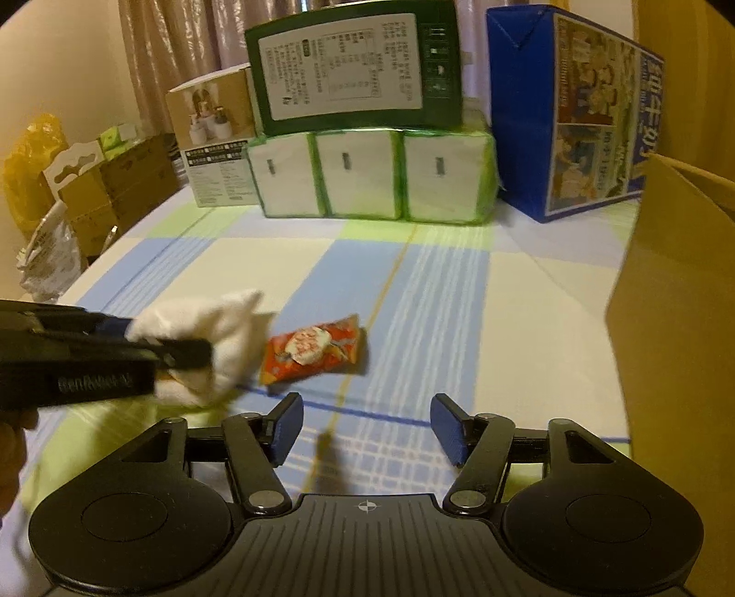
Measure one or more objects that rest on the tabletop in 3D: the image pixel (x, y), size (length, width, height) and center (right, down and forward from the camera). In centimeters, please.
- red snack packet: [307, 351]; [6.6, 2.8, 1.9]; [-3.5, 3.4, 20.8] cm

